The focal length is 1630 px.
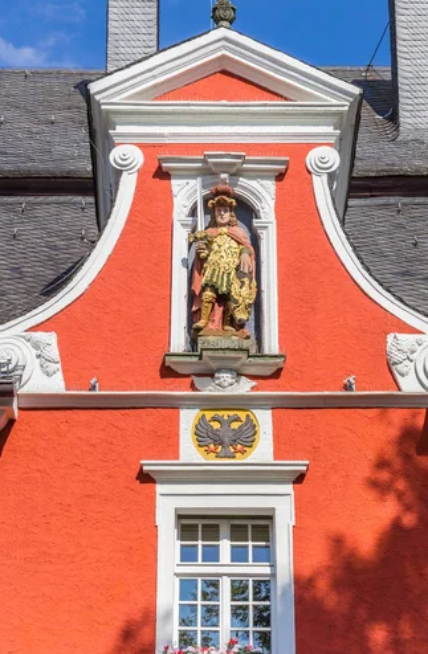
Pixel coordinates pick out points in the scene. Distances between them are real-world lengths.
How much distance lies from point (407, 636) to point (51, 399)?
3.30 metres

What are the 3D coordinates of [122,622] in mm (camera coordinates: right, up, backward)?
(-672, -2178, -12052)

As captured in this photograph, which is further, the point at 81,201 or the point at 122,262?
the point at 81,201

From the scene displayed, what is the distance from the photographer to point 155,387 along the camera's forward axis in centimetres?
1300

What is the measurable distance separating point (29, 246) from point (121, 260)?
106 inches

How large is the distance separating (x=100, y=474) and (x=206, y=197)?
279 centimetres

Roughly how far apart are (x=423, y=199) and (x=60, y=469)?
6672 millimetres

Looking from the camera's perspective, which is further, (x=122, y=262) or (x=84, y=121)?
(x=84, y=121)

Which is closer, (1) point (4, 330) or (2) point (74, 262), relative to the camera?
(1) point (4, 330)

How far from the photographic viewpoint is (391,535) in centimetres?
1241

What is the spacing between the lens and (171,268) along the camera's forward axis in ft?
44.7

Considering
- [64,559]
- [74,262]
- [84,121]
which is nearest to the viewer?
[64,559]

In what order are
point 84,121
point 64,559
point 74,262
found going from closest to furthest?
1. point 64,559
2. point 74,262
3. point 84,121

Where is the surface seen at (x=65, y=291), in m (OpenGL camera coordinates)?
(-1.22, 0.29, -13.39)

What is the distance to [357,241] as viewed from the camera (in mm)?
16246

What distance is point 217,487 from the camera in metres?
12.6

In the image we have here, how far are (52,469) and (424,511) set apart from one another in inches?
113

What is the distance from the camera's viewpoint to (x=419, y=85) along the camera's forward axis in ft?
72.2

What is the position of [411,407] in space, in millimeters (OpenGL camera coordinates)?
(1558, -633, -12890)

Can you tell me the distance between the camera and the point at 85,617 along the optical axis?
12.1 meters

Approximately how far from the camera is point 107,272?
13.6m

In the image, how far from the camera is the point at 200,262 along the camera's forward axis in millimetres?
13597

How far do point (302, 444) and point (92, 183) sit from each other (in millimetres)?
6387
